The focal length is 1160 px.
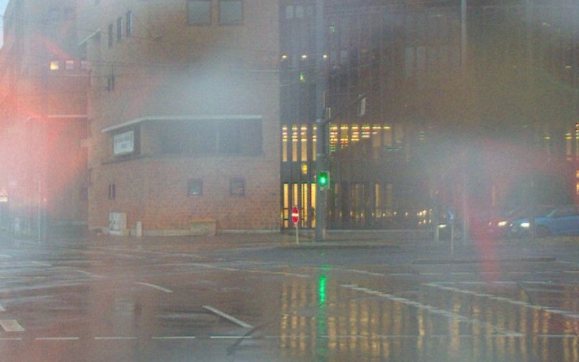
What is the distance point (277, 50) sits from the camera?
67.1 meters

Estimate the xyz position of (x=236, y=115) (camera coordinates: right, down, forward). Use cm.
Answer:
(-302, -357, 6680)

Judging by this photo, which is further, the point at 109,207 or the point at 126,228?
the point at 109,207

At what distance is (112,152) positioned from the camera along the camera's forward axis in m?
76.0

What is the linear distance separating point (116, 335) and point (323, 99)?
150 feet

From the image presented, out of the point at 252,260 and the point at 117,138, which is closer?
the point at 252,260

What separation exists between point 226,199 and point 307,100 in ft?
23.2

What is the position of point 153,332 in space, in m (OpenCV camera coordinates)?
(-7.91, 8.43, 67.61)

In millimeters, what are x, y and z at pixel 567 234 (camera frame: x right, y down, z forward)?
(10610, 1977, 46283)

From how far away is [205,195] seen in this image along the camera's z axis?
6661 cm

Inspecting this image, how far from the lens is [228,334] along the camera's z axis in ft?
46.4

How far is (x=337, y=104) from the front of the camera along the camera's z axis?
217ft

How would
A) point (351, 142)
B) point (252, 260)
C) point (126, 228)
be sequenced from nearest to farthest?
point (252, 260), point (351, 142), point (126, 228)

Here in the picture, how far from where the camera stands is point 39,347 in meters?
9.26

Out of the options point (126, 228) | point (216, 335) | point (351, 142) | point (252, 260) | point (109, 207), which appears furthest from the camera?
point (109, 207)

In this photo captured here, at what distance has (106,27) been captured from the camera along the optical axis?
76.0m

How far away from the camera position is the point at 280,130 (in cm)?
6695

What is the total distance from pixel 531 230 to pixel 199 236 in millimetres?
27355

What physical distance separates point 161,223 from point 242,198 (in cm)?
483

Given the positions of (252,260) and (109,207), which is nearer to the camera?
(252,260)

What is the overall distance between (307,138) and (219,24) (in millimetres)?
7995

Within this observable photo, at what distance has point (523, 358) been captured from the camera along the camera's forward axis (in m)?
42.4

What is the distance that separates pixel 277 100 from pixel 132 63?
9.51 meters
